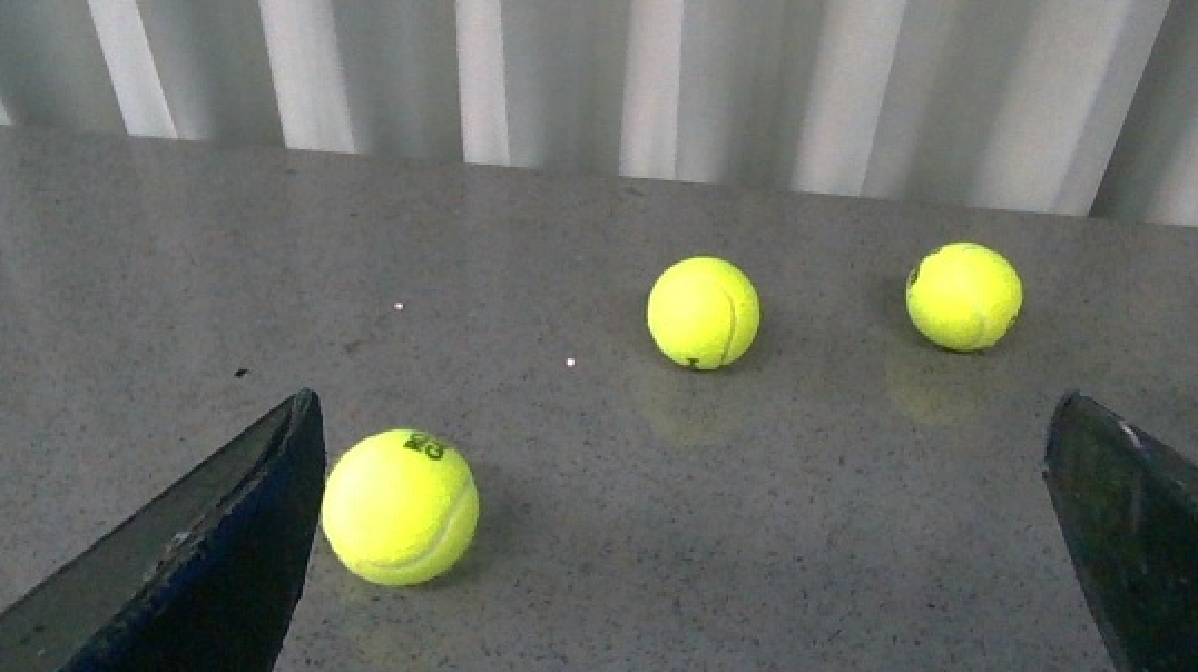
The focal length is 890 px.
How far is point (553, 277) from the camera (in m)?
0.62
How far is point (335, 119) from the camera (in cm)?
74.6
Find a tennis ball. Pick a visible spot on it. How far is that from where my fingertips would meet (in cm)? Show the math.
Where the fingertips would meet: at (675, 431), depth ~ 10.2 cm
Tennis ball: at (401, 510), depth ~ 36.7 cm
Ahead = object depth - fingertip depth = 36.7 - 10.2 = 26.5 cm
Right of the fingertips ~ -9.0 cm
Down from the fingertips ~ 8.9 cm
Total distance = sqrt(ahead**2 + right**2 + down**2) = sqrt(26.5**2 + (-9.0)**2 + 8.9**2) = 29.4 cm
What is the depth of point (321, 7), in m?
0.69
